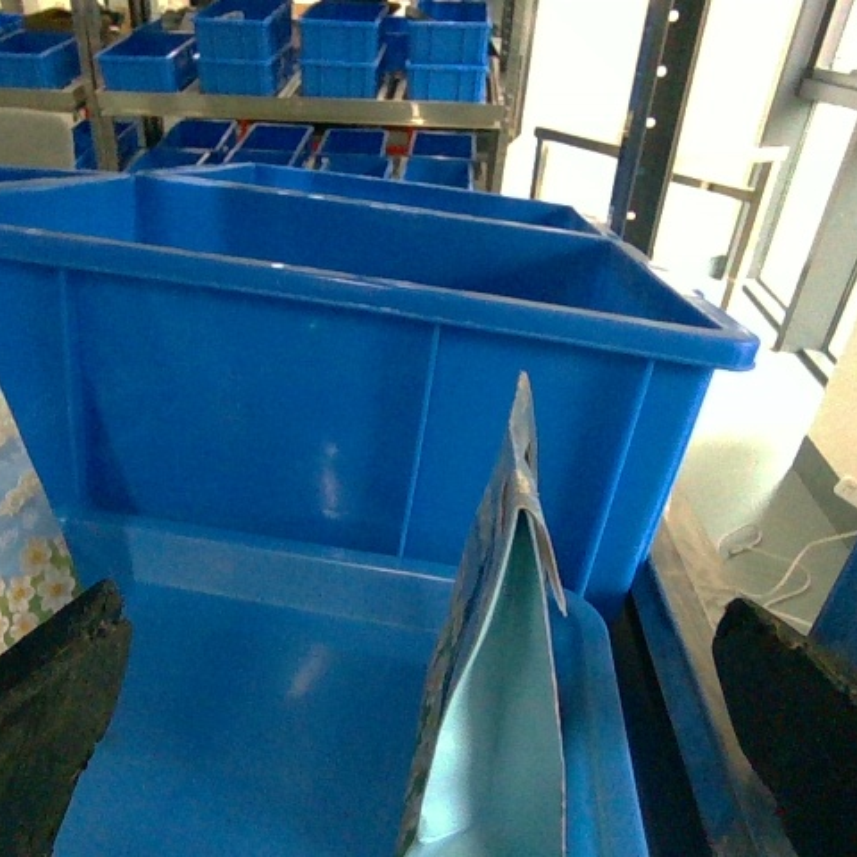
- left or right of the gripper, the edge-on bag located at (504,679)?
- right
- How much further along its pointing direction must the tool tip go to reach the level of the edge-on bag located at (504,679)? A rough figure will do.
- approximately 71 mm
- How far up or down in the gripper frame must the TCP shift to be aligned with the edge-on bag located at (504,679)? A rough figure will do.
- down: 92 mm
